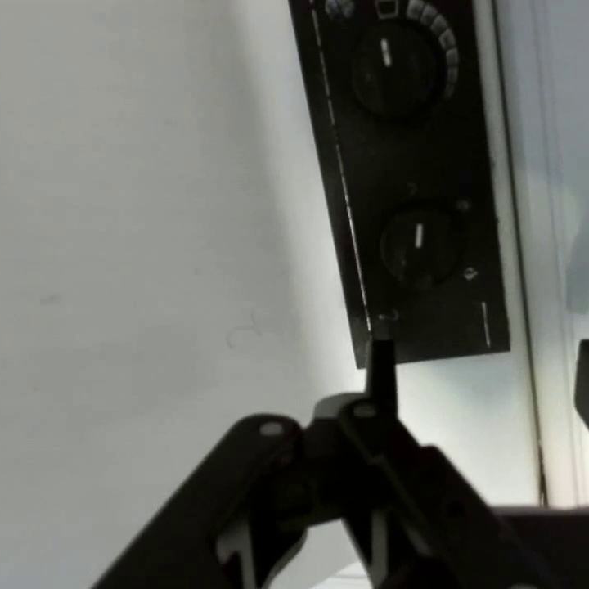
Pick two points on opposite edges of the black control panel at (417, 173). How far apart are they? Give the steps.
Real size ≈ 4.9 cm
Edge pixels: (324, 184), (490, 166)
Apparent size = √((490 − 324)² + (184 − 166)²) = 167 px
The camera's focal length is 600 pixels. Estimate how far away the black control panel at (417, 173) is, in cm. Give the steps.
Depth = focal length × real size ÷ apparent size = 600 × 4.9 ÷ 167 = 17.6 cm
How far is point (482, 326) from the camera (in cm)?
18.8
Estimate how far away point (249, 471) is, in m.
0.104
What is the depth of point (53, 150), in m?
0.125
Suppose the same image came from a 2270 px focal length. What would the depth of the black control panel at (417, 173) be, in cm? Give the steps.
Depth = focal length × real size ÷ apparent size = 2270 × 4.9 ÷ 167 = 66.6 cm
